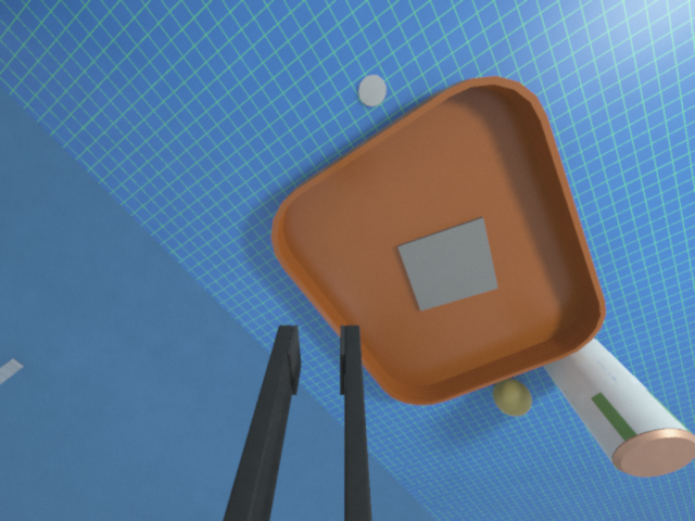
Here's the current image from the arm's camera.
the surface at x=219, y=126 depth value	26.1 centimeters.
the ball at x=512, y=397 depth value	35.5 centimeters.
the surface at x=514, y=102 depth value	24.4 centimeters.
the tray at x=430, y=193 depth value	27.9 centimeters.
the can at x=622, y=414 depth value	26.7 centimeters.
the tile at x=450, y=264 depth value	30.8 centimeters.
